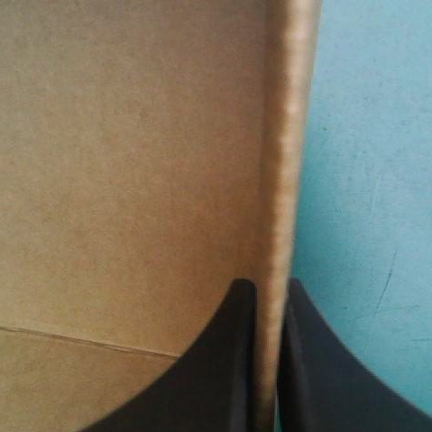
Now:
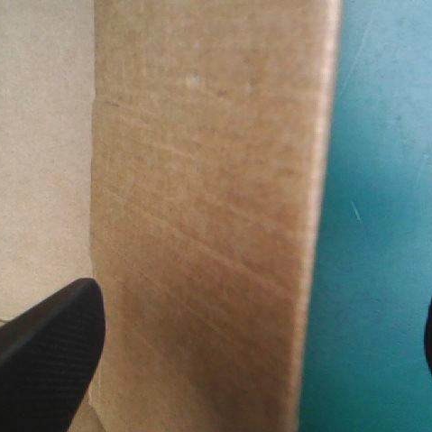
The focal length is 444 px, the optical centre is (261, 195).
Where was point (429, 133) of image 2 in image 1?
[382, 161]
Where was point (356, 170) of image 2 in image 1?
[338, 181]
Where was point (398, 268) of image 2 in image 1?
[364, 245]
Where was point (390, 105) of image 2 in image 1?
[359, 143]
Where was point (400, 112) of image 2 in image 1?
[365, 147]
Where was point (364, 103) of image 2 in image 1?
[344, 141]
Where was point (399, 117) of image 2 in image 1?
[364, 150]
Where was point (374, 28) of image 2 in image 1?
[350, 99]
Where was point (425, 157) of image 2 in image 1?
[380, 174]
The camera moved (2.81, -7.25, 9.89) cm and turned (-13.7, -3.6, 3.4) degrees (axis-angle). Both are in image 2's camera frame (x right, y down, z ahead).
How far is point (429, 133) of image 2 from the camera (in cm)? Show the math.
In image 1: (382, 161)
Lens distortion: small
With the camera's turn undone = (382, 161) rotated by (13.7, 3.6, -3.4) degrees = (414, 40)
Parallax in y = 40 - 133 = -93 px
Pixels from centre = 40 - 195 = -155 px
Depth = (focal length * move down - pixels from centre * move ahead) / parallax = (444 * (-7.25) - (-155) * 9.89) / (-93) = (-3219 - (-1532.95)) / (-93) = -1686.05 / (-93) = 18.1 cm
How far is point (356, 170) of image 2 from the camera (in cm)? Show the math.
In image 1: (338, 181)
Lens distortion: small
With the camera's turn undone = (338, 181) rotated by (13.7, 3.6, -3.4) degrees = (367, 65)
Parallax in y = 65 - 170 = -105 px
Pixels from centre = 65 - 195 = -130 px
Depth = (focal length * move down - pixels from centre * move ahead) / parallax = (444 * (-7.25) - (-130) * 9.89) / (-105) = (-3219 - (-1285.7)) / (-105) = -1933.3 / (-105) = 18.4 cm
